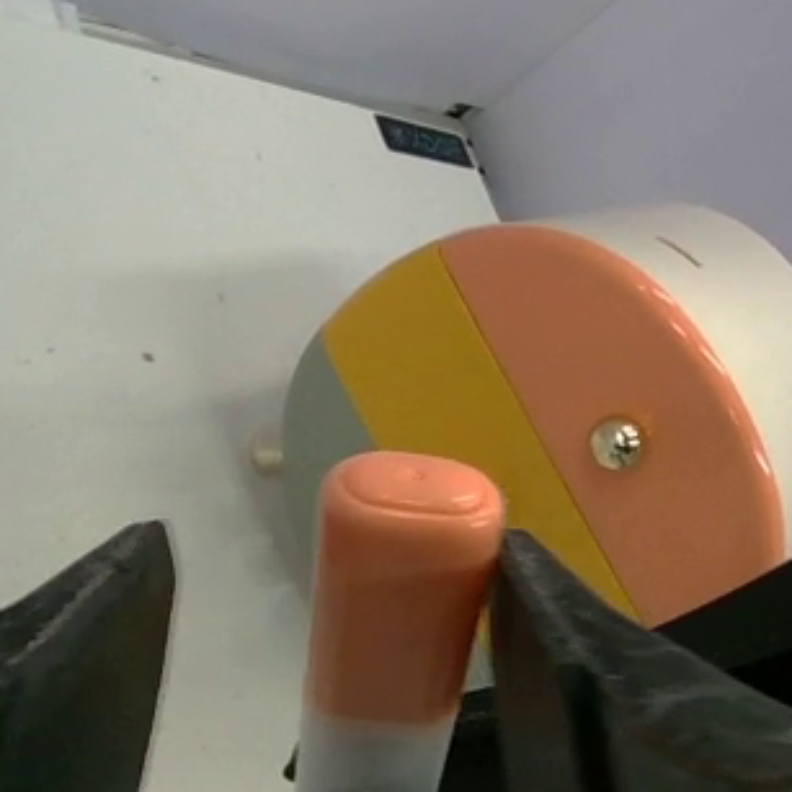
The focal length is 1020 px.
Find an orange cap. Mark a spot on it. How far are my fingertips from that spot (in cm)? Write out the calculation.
Where the fingertips would meet: pixel (325, 549), depth ≈ 14.9 cm
Orange cap: pixel (396, 579), depth ≈ 13.6 cm
Ahead = object depth − fingertip depth = 13.6 − 14.9 = -1.3 cm
Right of the fingertips ≈ 1.0 cm
Down from the fingertips ≈ 0.2 cm
Straight-line distance = √(ahead² + right² + down²) = √((-1.3)² + 1.0² + 0.2²) = 1.7 cm
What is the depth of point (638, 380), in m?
0.392
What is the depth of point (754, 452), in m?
0.377
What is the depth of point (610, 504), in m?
0.411
